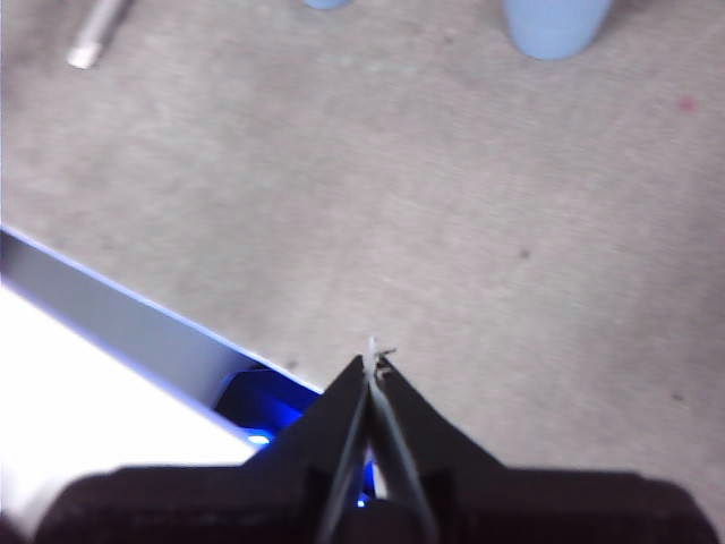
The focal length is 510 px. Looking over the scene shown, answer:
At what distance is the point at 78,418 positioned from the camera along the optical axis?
1.225ft

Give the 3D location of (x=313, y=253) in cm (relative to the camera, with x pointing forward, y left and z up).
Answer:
(34.8, 4.0, 1.1)

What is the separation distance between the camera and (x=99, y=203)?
0.400 meters

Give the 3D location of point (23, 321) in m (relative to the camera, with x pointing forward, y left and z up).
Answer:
(0.404, 0.275, -0.040)

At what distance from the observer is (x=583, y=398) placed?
28.8cm

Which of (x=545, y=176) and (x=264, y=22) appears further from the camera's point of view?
(x=264, y=22)

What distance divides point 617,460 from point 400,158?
0.734 feet

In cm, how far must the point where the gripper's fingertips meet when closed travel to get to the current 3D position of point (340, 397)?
3.1

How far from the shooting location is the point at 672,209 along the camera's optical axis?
0.299m

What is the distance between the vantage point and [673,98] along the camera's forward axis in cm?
31.3

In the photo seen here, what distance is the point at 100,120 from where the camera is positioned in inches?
16.47

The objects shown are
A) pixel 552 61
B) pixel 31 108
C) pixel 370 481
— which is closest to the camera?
pixel 370 481

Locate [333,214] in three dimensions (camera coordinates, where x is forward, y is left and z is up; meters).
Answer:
(0.351, 0.026, 0.038)

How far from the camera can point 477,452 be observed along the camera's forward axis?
0.280ft

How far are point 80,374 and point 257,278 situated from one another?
0.514 feet

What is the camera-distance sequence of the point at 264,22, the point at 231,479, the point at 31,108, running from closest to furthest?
the point at 231,479, the point at 264,22, the point at 31,108

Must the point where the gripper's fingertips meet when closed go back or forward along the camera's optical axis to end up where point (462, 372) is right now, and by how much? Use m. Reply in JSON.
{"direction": "forward", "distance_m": 0.173}

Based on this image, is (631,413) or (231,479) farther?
(631,413)

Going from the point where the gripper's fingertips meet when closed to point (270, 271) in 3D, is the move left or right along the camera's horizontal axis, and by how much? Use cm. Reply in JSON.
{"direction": "left", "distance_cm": 7.0}

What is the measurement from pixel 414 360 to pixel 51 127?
361mm

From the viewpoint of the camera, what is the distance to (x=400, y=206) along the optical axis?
0.341 metres

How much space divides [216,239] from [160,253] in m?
0.046

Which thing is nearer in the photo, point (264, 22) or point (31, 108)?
point (264, 22)

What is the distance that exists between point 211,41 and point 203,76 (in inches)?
1.24

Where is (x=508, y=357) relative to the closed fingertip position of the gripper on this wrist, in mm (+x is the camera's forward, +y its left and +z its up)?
(168, -81, -26)

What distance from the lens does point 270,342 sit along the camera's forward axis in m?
0.340

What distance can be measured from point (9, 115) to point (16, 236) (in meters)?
0.116
